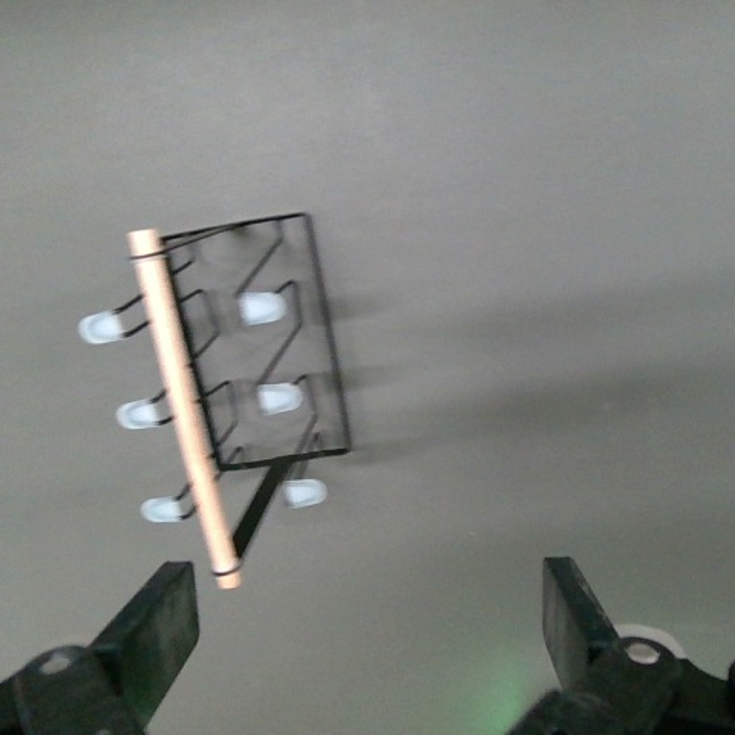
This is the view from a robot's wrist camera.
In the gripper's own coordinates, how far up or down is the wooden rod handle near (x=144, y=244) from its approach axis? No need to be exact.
122 millimeters up
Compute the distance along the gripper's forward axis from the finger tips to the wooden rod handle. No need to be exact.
195 millimeters
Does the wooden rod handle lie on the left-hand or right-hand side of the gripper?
left
